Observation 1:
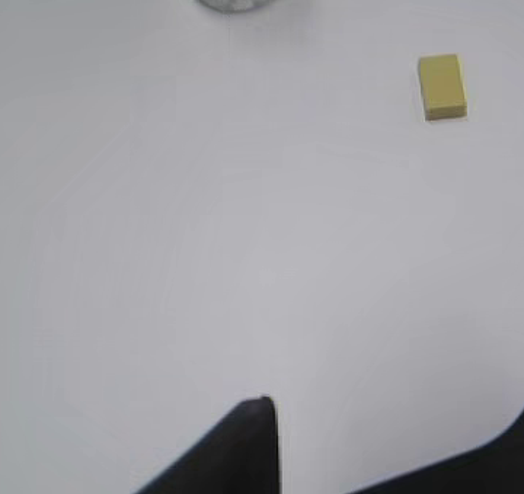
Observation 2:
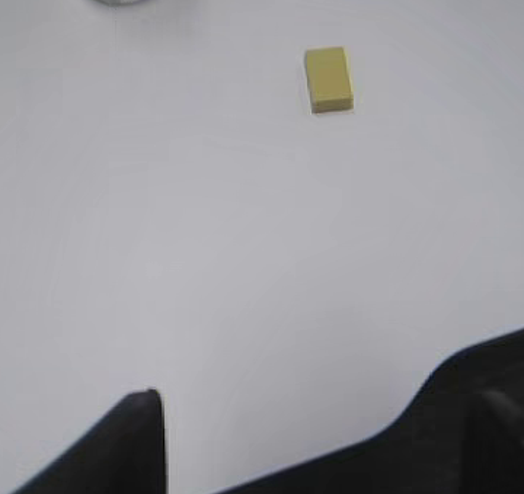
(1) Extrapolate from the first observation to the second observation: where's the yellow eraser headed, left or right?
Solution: left
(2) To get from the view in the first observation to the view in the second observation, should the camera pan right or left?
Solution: right
